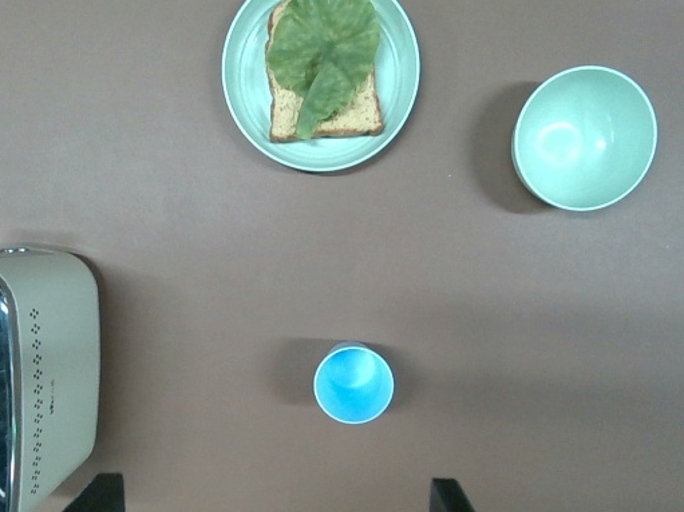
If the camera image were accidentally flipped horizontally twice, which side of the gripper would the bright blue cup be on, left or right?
right
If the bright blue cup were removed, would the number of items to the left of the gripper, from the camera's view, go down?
no
